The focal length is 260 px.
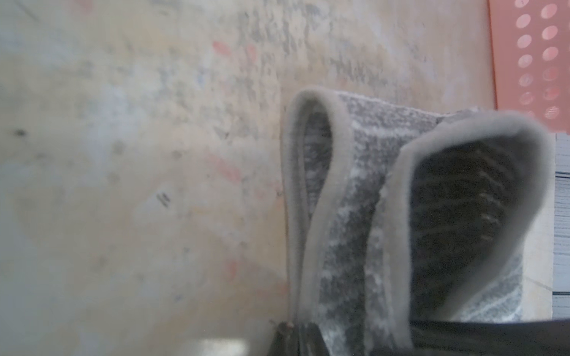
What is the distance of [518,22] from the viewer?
0.663 ft

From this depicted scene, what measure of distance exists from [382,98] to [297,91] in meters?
0.057

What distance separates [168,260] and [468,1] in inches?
10.20

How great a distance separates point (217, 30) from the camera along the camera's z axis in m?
0.077

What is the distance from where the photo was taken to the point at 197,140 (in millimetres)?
74

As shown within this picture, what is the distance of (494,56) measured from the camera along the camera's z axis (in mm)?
220

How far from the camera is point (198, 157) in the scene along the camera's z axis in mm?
74

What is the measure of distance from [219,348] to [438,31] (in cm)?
20.1

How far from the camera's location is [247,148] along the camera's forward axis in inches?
3.27

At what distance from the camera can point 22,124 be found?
52mm

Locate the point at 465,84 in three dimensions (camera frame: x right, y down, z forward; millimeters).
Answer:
(137, -66, 193)

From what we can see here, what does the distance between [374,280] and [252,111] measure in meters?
0.067

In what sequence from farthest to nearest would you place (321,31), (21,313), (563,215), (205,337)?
1. (563,215)
2. (321,31)
3. (205,337)
4. (21,313)

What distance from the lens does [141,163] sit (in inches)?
2.57

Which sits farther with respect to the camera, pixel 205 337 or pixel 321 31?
pixel 321 31

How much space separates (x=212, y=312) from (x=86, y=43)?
0.073 m

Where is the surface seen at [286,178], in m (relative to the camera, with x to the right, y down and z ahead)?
(0.001, 0.000, 0.092)

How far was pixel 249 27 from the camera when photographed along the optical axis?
0.083 meters

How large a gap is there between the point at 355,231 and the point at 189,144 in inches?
2.42

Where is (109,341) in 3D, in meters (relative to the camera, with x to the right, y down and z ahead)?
(-0.042, 0.037, 0.061)

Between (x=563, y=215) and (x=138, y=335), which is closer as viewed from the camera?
(x=138, y=335)

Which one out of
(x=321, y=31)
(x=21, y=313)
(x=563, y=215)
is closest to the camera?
(x=21, y=313)
